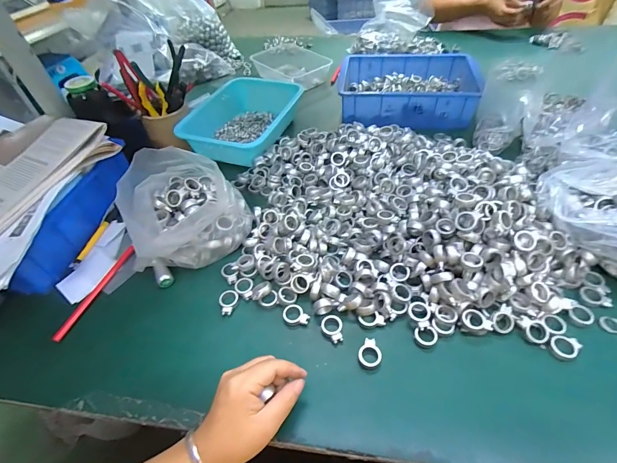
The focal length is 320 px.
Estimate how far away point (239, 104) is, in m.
0.66
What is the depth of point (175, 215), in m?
0.43
